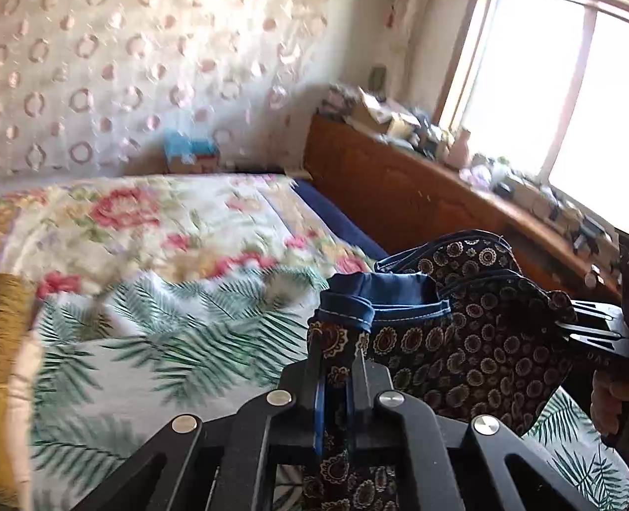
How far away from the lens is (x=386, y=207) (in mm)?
1599

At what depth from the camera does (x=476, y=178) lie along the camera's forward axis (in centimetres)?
127.4

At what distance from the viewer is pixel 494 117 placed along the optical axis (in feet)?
4.653

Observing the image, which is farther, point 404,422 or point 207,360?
point 207,360

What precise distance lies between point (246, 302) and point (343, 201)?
1.351m

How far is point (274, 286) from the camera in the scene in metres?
0.695

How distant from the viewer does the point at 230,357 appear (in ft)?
0.809

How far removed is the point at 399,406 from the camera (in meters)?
0.073

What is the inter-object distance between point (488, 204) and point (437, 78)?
1012mm

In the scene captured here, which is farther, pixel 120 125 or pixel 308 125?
pixel 308 125

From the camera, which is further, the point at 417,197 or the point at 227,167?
the point at 227,167

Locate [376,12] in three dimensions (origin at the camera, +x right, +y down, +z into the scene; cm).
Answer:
(40.5, -175.4, 167.9)

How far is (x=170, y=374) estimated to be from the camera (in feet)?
0.707

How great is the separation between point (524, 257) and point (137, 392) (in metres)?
1.299

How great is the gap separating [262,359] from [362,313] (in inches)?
7.03

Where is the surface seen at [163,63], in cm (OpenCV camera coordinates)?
(-86.2, -106.8, 132.9)

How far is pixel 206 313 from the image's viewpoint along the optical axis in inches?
22.76

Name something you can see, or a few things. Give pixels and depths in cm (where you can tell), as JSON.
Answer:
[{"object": "floral quilt", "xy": [145, 218], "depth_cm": 84.7}, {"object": "palm-leaf sheet", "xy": [170, 348], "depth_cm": 23.6}, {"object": "cluttered wooden cabinet", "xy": [418, 193], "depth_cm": 141.4}, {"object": "navy patterned shorts", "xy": [468, 343]}]
